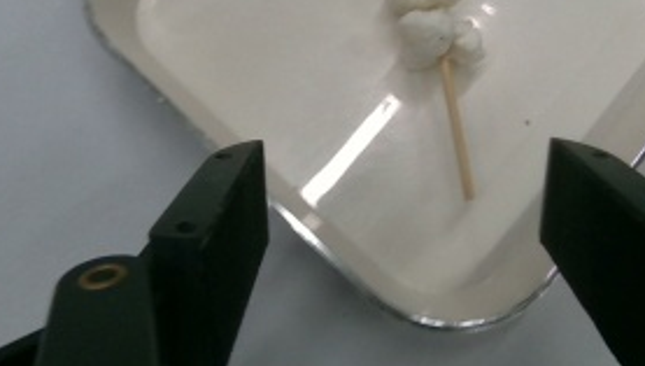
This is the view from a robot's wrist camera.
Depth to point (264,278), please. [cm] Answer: 14 cm.
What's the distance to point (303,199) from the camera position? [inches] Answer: 5 in.
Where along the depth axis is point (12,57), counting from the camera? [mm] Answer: 154 mm.
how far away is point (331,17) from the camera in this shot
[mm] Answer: 153 mm.
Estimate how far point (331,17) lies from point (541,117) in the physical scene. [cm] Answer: 7 cm.
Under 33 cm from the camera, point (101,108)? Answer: Yes.
